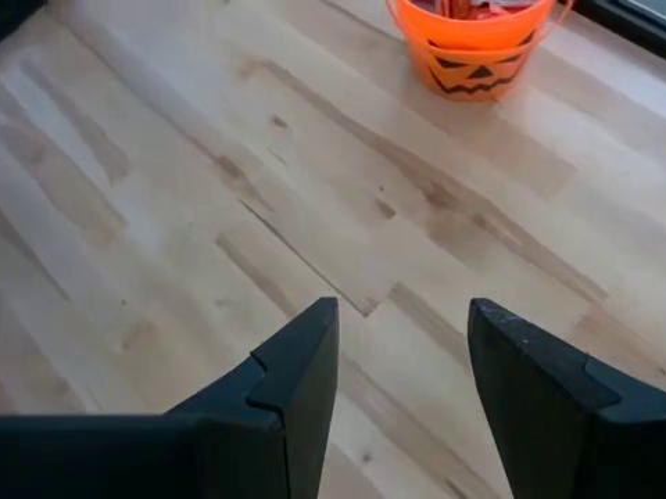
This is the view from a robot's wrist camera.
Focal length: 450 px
The depth of the spot at (579, 264) is 351 millimetres.
The range from the camera to the spot at (658, 344) is 319 millimetres.
Of the spot at (131, 282) and the spot at (512, 293), the camera is closer to the spot at (512, 293).
Of the spot at (61, 277) and the spot at (464, 236), the more distant from the viewpoint is the spot at (61, 277).
The spot at (404, 42) has a depth from the camera of 455 millimetres.
distance from the spot at (512, 293) to the spot at (658, 344) is roughly 113 millimetres
